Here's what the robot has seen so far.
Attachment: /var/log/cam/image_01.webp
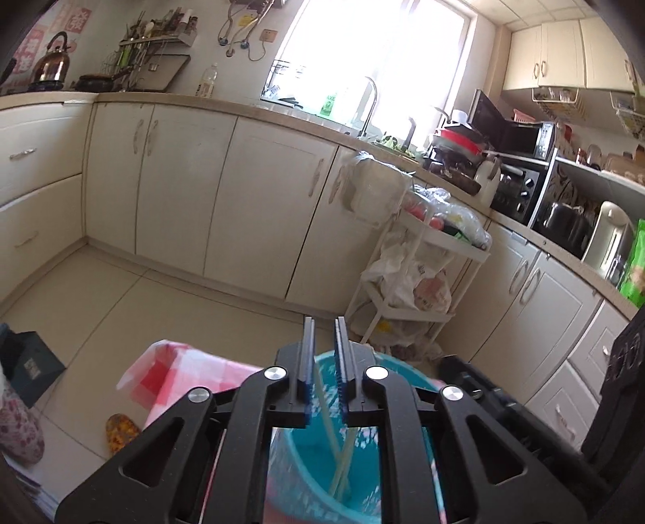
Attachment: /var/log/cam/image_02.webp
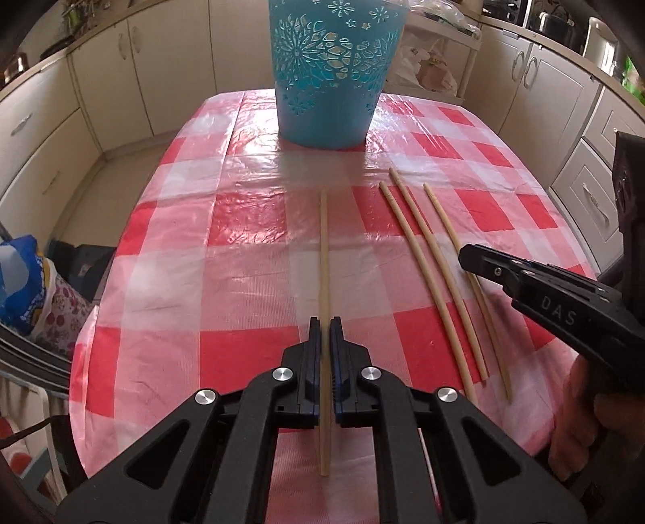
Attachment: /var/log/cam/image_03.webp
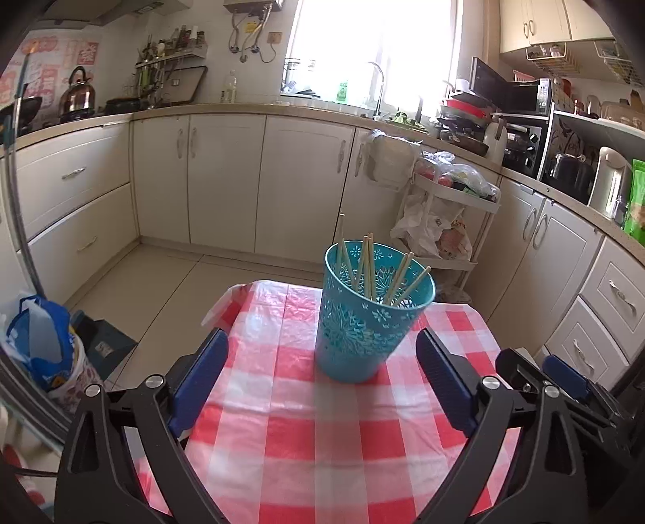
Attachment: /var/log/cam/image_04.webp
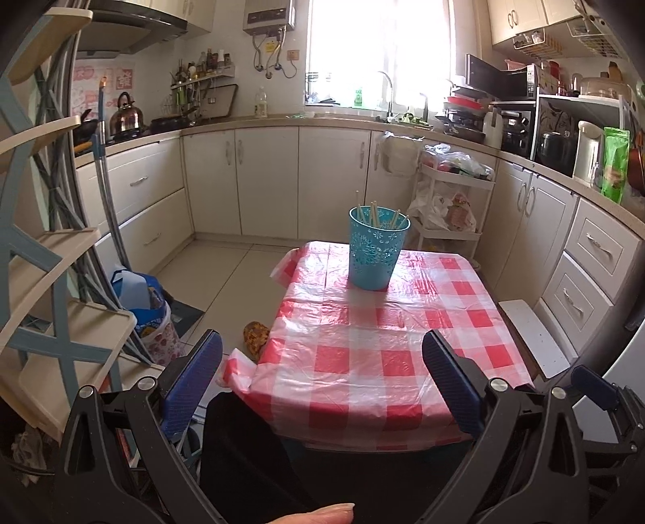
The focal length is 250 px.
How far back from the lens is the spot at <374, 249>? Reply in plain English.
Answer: The z-distance from the camera to the spot at <374, 249> is 48.5 cm.
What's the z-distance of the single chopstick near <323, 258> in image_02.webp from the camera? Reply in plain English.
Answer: Judging by eye, the single chopstick near <323, 258> in image_02.webp is 15.6 cm from the camera.
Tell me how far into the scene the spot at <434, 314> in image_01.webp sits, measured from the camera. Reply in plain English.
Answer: The spot at <434, 314> in image_01.webp is at a depth of 83.2 cm.
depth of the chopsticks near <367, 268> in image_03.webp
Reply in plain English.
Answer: The camera sees the chopsticks near <367, 268> in image_03.webp at a depth of 31.4 cm.
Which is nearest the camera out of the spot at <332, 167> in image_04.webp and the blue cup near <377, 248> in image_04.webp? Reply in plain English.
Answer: When the spot at <332, 167> in image_04.webp and the blue cup near <377, 248> in image_04.webp are compared by distance to the camera, the closer is the blue cup near <377, 248> in image_04.webp.
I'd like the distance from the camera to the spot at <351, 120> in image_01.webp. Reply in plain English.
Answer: The distance between the lens and the spot at <351, 120> in image_01.webp is 123.7 cm.
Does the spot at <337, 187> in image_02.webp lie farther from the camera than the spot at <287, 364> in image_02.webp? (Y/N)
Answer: Y
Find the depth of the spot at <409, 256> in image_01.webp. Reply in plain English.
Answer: The spot at <409, 256> in image_01.webp is at a depth of 69.1 cm.
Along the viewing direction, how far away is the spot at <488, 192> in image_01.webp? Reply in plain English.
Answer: The spot at <488, 192> in image_01.webp has a depth from the camera of 97.4 cm.
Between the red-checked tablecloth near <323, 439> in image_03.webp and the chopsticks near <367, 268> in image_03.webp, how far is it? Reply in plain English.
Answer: The actual distance between the chopsticks near <367, 268> in image_03.webp and the red-checked tablecloth near <323, 439> in image_03.webp is close to 22.0 cm.
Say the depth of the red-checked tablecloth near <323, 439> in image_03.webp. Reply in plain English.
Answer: From where the picture was taken, the red-checked tablecloth near <323, 439> in image_03.webp is about 23.1 cm away.
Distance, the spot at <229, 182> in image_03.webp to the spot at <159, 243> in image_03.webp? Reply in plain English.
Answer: As the crow flies, the spot at <229, 182> in image_03.webp to the spot at <159, 243> in image_03.webp is 58.4 cm.
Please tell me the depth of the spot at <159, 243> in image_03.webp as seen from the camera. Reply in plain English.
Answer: The spot at <159, 243> in image_03.webp sits 118.6 cm from the camera.
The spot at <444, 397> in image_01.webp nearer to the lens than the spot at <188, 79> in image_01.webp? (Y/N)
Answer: Y
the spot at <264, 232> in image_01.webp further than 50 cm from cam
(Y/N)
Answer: Y
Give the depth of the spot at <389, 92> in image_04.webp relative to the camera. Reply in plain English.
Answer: The picture puts the spot at <389, 92> in image_04.webp at a depth of 142.4 cm.
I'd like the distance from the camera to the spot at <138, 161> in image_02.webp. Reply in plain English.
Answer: The z-distance from the camera to the spot at <138, 161> in image_02.webp is 88.7 cm.
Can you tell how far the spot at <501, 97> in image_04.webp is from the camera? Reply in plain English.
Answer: The distance between the lens and the spot at <501, 97> in image_04.webp is 106.6 cm.
